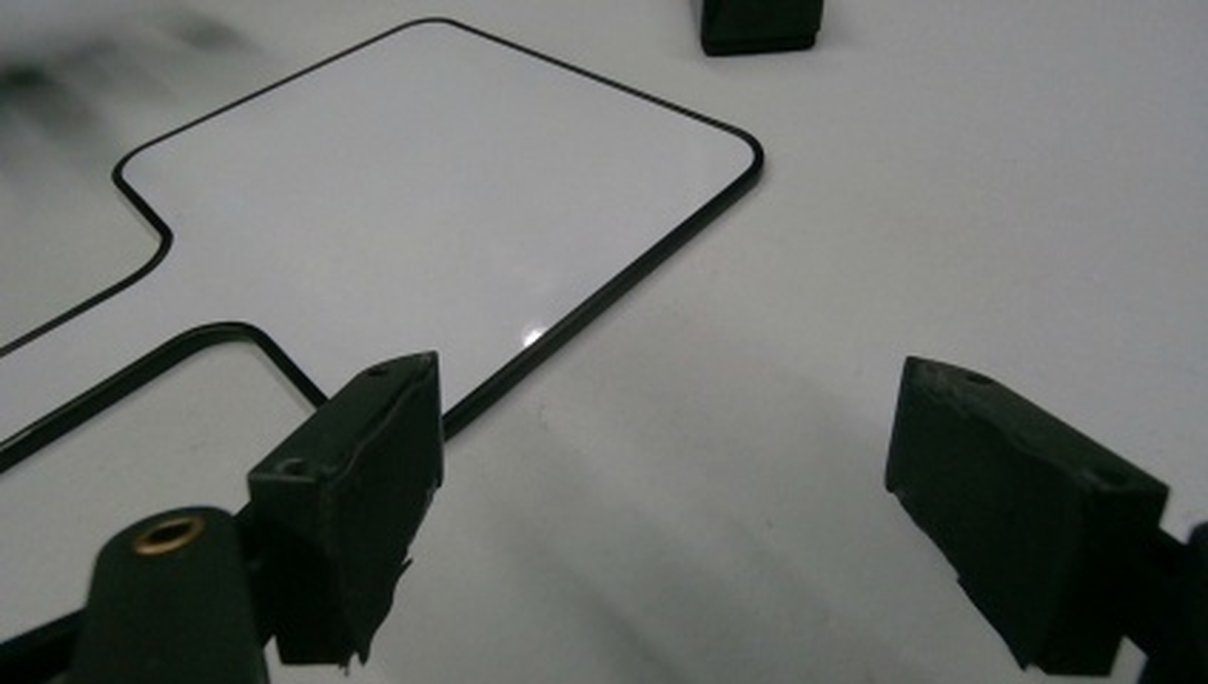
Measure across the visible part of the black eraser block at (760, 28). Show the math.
Actual size ~ 4.7 cm
Edge pixels: (702, 28), (819, 28)
Size in the image = 819 - 702 = 117 px
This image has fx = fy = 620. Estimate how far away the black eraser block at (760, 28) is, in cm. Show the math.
Depth = focal length * actual size / size in the image = 620 * 4.7 / 117 = 24.9 cm
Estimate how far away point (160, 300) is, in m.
0.19
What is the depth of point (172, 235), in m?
0.21
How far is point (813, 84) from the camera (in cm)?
23.8
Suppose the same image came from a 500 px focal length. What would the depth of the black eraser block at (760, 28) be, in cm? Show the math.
Depth = focal length * actual size / size in the image = 500 * 4.7 / 117 = 20.1 cm
